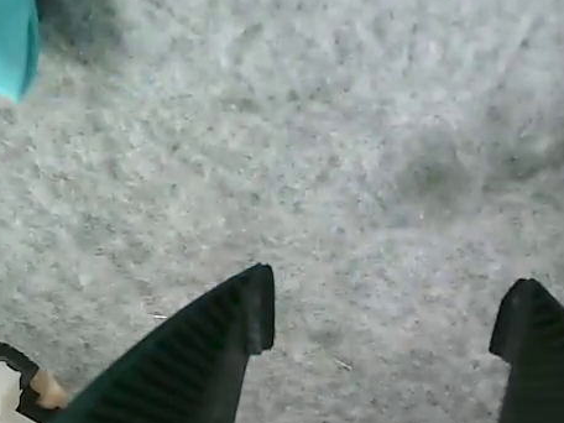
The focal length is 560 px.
**Question:** So how far away from us is the spot at pixel (214, 280) in this picture? Use inches.
**Answer:** 7.4

**Question:** Determine whether the spot at pixel (119, 341) is positioned farther from the camera than the spot at pixel (246, 90).
**Answer:** Yes

**Question:** Could you work out the distance between the spot at pixel (51, 93) and the spot at pixel (119, 341)? Use inches.
**Answer:** 4.1

**Question:** Determine whether the spot at pixel (157, 153) is located at a distance greater than 3 inches from the camera.
**Answer:** Yes

**Question:** I'm trying to tell which is farther from the camera, the spot at pixel (521, 78) or the spot at pixel (51, 93).
**Answer:** spot at pixel (51, 93)

**Question:** How distant is the spot at pixel (521, 78) from the spot at pixel (214, 280)? Use inches.
**Answer:** 4.5

